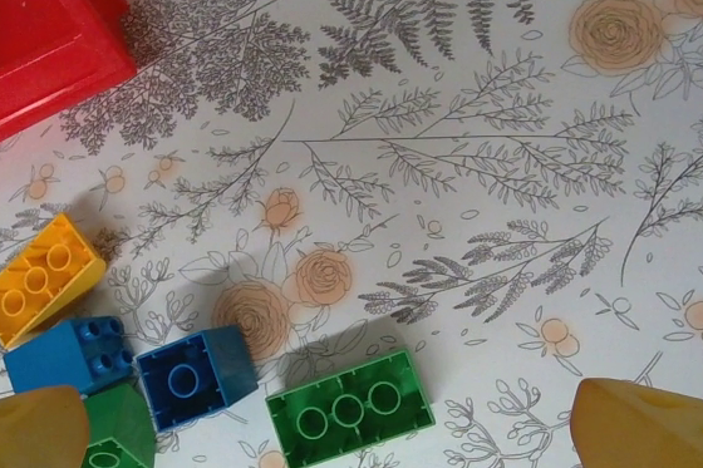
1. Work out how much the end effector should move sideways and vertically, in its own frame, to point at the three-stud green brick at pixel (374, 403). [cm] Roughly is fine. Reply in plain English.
You'd move 2 cm to the right and 8 cm down.
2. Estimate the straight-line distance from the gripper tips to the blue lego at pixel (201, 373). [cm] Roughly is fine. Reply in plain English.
12 cm.
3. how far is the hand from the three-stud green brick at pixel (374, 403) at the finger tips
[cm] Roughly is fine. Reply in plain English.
My estimate: 12 cm.
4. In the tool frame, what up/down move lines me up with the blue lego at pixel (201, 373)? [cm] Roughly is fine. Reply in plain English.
The up/down move of the end effector in its own frame that lines it up with the blue lego at pixel (201, 373) is 7 cm down.
